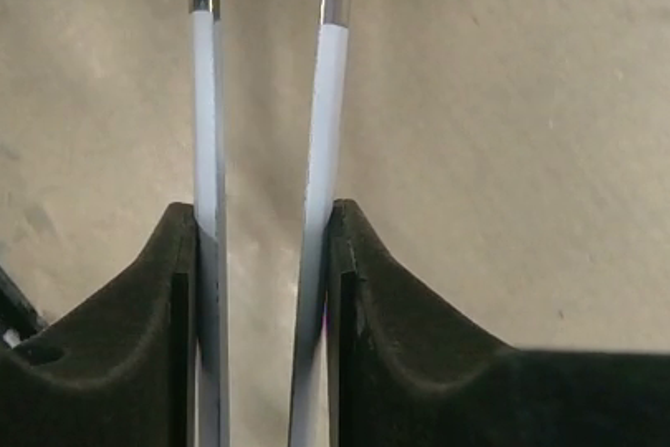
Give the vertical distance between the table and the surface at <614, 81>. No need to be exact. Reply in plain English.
Measured up from the table, the surface at <614, 81> is at 0.00 m.
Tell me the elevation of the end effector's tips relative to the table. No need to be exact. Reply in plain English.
To bring its tips level with the table, the hand must descend 0.03 m.
